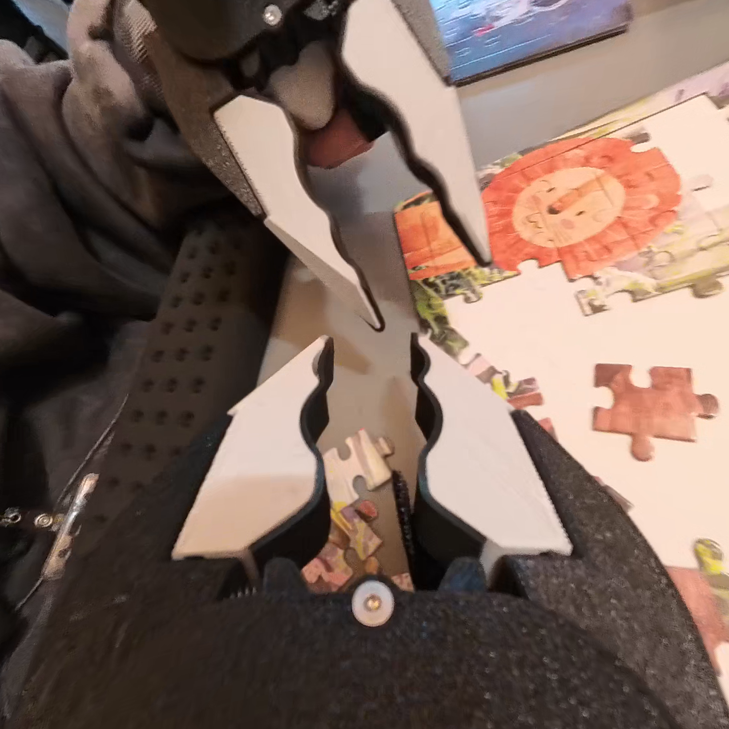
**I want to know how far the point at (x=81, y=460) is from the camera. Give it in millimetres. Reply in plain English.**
About 315 mm from the camera.

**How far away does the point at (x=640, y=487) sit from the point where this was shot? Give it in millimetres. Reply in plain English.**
Approximately 135 mm.

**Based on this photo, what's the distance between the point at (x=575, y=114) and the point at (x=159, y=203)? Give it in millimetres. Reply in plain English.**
Just about 282 mm.

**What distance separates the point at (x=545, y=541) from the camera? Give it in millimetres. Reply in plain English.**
Approximately 61 mm.

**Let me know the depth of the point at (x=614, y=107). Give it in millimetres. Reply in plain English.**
Maybe 204 mm.

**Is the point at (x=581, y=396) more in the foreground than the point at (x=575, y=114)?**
Yes.

